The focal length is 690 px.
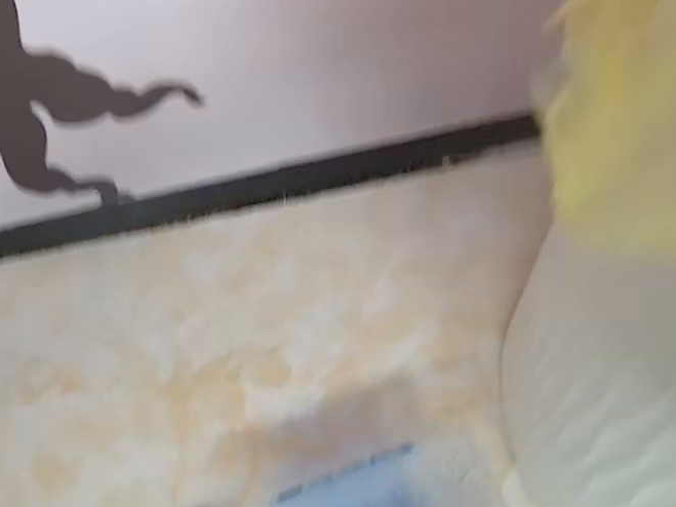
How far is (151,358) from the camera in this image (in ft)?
1.318

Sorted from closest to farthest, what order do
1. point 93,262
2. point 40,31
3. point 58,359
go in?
1. point 40,31
2. point 58,359
3. point 93,262

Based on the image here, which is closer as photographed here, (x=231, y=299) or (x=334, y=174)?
(x=231, y=299)

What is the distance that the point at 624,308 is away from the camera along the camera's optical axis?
0.233m

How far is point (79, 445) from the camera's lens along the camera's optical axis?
14.70 inches

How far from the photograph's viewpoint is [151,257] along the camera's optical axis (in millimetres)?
435

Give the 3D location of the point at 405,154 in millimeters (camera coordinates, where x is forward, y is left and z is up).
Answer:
(492, -37, 60)

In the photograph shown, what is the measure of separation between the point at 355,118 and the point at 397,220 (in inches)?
3.03

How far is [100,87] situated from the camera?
0.409 m

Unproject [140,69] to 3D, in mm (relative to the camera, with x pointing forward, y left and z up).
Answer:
(409, 121, 104)

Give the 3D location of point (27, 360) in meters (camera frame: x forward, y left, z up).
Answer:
(0.397, 0.195, -0.062)

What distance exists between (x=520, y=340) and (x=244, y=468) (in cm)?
15.2

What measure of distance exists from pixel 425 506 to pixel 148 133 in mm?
271

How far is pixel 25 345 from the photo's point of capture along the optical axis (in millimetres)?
400

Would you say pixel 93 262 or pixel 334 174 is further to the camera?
pixel 334 174

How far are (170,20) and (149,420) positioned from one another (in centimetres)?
21.5

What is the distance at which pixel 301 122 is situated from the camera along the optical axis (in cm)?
47.9

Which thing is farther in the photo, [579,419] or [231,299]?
[231,299]

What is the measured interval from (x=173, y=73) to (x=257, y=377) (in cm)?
17.9

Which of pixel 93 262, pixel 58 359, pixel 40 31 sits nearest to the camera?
pixel 40 31

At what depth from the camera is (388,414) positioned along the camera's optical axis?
396 millimetres

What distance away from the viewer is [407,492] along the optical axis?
322 millimetres

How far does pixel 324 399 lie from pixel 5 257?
9.30 inches
